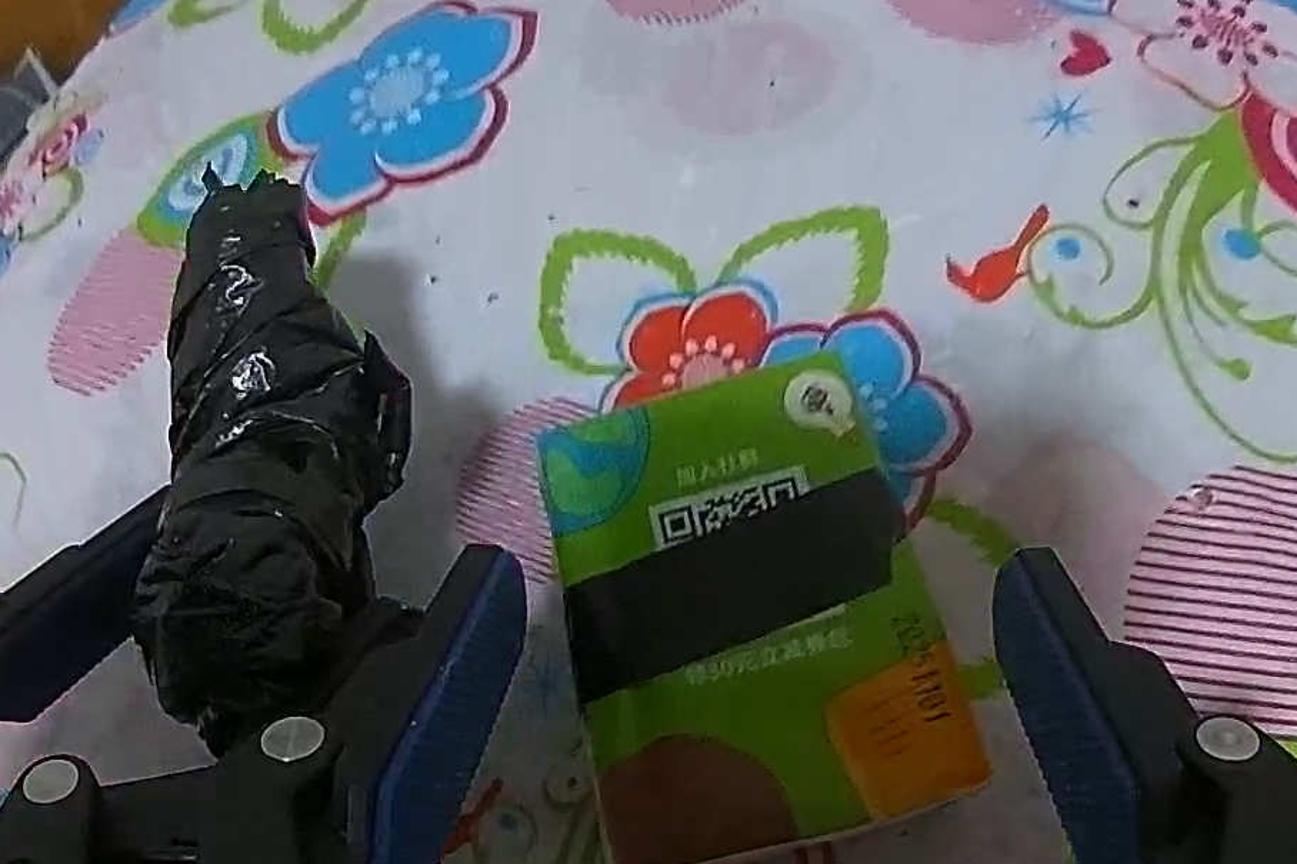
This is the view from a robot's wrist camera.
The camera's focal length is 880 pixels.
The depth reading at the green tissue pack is 110mm.
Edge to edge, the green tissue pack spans 50mm.
